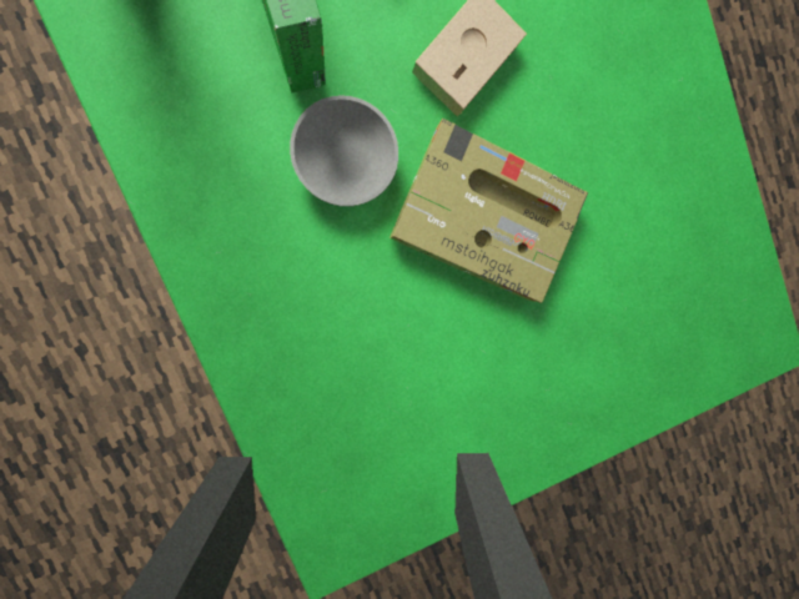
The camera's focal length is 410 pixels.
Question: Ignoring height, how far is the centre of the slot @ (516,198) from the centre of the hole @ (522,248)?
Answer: Approx. 4.5 cm

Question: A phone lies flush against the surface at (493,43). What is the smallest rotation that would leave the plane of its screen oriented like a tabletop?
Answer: Approx. 1°

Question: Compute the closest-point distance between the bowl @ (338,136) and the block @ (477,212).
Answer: Approx. 2.0 cm

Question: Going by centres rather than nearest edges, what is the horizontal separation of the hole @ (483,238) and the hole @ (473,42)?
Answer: Approx. 17.5 cm

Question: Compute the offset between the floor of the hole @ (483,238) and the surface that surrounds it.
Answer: Approx. 1.4 cm

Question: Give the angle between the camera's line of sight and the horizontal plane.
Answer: Approx. 81°

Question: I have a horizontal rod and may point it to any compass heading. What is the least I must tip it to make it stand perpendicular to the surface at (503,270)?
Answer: Approx. 90°

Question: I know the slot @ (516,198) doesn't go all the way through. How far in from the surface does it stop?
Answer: Approx. 1.7 cm

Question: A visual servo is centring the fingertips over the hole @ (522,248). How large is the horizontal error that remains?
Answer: Approx. 19.0 cm

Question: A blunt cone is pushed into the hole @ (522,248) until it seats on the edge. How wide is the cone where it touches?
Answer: Approx. 1.1 cm

